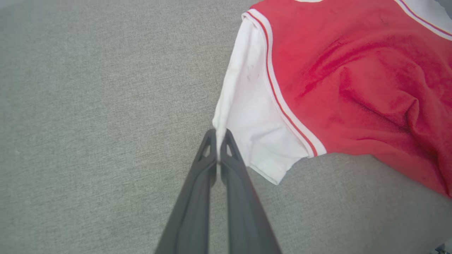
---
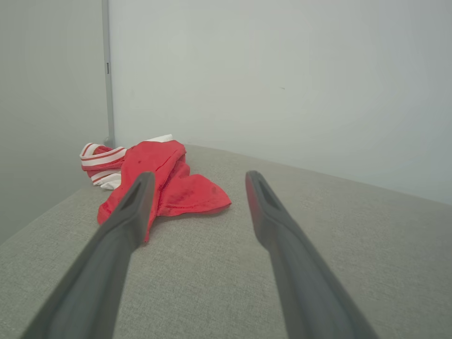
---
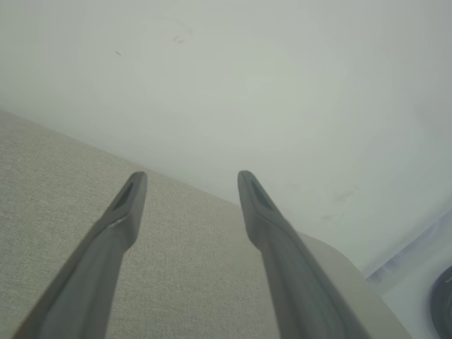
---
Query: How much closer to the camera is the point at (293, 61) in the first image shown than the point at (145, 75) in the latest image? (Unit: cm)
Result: 32 cm
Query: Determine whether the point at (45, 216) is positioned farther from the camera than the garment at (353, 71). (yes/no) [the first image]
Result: no
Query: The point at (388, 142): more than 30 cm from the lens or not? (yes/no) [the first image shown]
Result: no
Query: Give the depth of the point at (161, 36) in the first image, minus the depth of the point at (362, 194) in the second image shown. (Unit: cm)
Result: -23 cm
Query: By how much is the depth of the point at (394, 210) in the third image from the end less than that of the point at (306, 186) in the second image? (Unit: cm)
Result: 27 cm
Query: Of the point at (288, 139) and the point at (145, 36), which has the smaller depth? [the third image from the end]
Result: the point at (288, 139)
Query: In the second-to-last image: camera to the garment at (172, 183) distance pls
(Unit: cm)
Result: approx. 33 cm
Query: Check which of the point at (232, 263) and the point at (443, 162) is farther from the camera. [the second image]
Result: the point at (443, 162)
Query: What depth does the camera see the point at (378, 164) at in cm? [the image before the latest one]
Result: approx. 67 cm
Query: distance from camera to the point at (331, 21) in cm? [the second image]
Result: approx. 57 cm
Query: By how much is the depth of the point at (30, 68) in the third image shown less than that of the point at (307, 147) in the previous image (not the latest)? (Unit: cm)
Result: 26 cm
